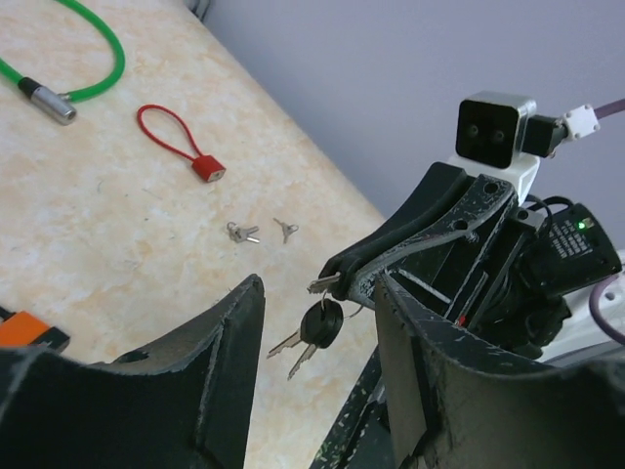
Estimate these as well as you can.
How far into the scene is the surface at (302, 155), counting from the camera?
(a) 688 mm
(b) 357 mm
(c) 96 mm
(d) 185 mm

(a)

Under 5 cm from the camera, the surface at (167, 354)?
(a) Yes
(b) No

(b)

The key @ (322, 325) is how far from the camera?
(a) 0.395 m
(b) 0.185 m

(b)

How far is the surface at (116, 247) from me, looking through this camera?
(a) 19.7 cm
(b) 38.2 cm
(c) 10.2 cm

(b)

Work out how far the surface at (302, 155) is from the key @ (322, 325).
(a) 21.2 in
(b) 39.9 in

(a)

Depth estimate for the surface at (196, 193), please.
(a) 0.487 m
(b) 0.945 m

(a)

